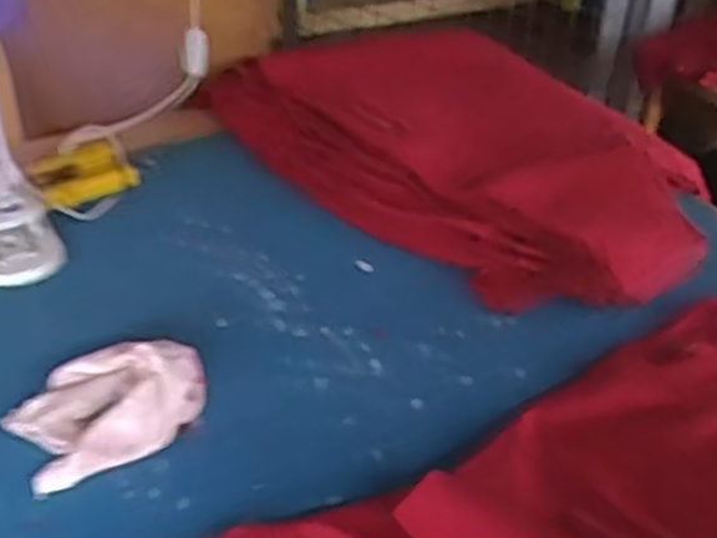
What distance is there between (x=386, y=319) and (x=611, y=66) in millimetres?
1413

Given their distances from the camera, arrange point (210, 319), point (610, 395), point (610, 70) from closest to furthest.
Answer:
1. point (610, 395)
2. point (210, 319)
3. point (610, 70)

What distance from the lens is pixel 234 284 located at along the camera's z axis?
2.938ft

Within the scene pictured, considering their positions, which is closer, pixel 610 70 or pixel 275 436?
pixel 275 436

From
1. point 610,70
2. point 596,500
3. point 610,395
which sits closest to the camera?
point 596,500

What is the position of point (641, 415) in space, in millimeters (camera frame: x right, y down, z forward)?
(229, 118, 734)

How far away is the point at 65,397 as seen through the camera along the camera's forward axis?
2.372 feet

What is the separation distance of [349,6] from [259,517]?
6.795 ft

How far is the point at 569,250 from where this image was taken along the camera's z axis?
87.0 centimetres

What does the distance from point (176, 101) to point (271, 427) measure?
1.788 ft

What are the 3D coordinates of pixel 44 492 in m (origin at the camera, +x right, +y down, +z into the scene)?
(-0.223, 0.159, 0.674)

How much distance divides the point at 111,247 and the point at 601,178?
0.50 metres

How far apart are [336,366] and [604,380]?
231 millimetres

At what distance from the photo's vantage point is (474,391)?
78.4 cm

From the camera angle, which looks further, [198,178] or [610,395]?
[198,178]

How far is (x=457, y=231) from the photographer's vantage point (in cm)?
91.5

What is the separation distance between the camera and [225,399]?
0.76 m

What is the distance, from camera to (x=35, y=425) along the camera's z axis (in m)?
0.71

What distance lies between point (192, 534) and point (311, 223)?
402 millimetres

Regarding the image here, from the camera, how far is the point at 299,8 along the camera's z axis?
2.63m

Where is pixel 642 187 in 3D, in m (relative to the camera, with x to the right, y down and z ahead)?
(0.293, -0.084, 0.937)

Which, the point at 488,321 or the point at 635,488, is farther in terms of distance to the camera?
the point at 488,321

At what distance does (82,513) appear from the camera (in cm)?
66.6
